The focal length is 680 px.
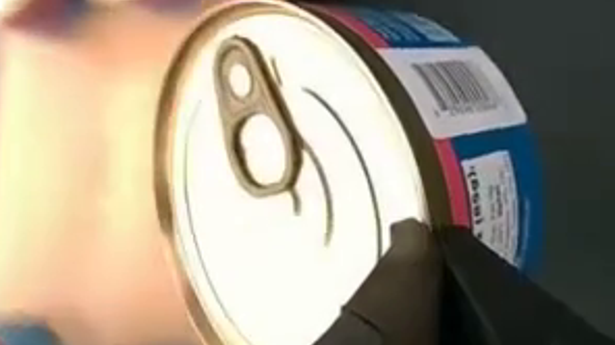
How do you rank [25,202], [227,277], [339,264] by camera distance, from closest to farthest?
[339,264] → [227,277] → [25,202]

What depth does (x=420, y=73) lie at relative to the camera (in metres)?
0.121

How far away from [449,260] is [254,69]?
0.063 m

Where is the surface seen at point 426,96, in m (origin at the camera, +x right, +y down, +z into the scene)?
(0.021, -0.014, 0.118)

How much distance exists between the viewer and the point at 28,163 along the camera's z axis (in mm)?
376

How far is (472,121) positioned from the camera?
0.122 meters

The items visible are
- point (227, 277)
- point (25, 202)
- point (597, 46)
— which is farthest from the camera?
point (25, 202)

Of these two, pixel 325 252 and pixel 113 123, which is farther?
pixel 113 123

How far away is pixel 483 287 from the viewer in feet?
0.262

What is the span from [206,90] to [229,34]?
0.014 metres

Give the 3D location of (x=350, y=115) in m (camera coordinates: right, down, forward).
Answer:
(0.008, -0.010, 0.121)

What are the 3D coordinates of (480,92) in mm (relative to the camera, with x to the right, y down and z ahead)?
(34, -15, 127)

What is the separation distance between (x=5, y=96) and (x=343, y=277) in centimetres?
32.4

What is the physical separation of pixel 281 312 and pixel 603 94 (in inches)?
6.99

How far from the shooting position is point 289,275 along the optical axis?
0.446ft

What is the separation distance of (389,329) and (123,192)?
0.283 meters

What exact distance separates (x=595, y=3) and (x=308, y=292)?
19.3cm

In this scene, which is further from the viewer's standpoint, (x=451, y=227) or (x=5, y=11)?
(x=5, y=11)

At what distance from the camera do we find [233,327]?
0.488ft

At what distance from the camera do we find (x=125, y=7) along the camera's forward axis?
1.134ft

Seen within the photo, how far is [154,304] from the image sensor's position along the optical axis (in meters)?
0.318

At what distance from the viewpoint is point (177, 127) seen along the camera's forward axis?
15.8cm

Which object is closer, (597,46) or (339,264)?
(339,264)
